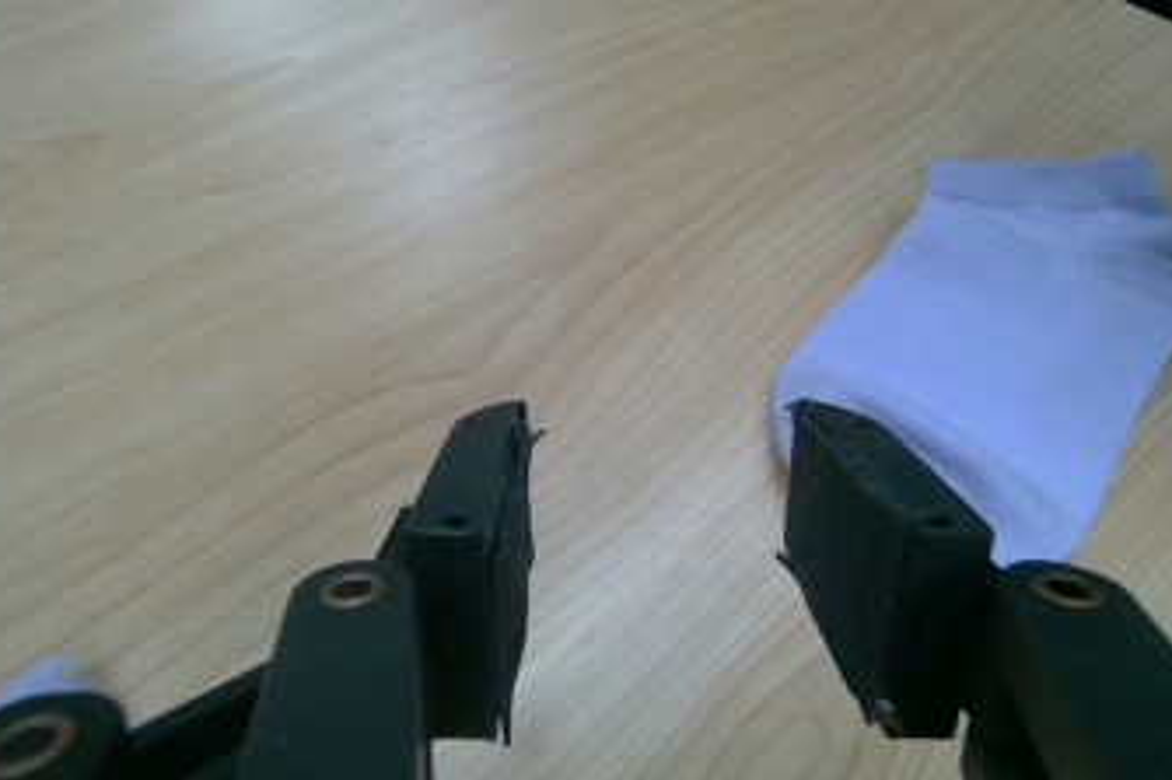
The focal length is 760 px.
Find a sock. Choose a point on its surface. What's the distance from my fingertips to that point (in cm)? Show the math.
Where the fingertips would meet: at (645, 470), depth ≈ 11.4 cm
Sock: at (1009, 327), depth ≈ 21.5 cm
Forward = object depth − fingertip depth = 21.5 − 11.4 = 10.1 cm
Right of the fingertips ≈ 11.2 cm
Down from the fingertips ≈ -3.4 cm
Total distance = √(forward² + right² + down²) = √(10.1² + 11.2² + (-3.4)²) = 15.5 cm
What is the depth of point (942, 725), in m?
0.077
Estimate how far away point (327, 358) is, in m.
0.203
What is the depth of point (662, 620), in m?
0.167
